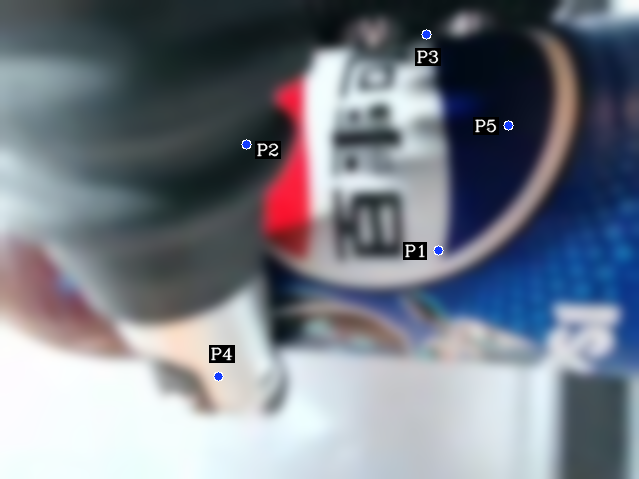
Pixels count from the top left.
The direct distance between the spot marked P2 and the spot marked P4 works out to 4.2cm.
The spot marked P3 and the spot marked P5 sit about 2.8cm from each other.
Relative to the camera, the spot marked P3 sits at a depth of 8.7cm.
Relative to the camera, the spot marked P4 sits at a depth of 7.8cm.
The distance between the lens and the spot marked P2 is 5.9cm.
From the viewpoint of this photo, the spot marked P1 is 7.5cm away.
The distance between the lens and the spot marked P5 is 7.1cm.
